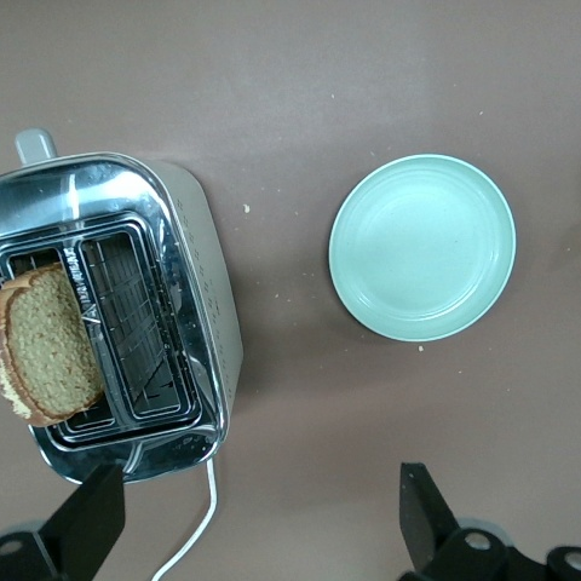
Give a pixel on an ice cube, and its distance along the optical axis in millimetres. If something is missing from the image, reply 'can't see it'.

can't see it

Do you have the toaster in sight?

yes

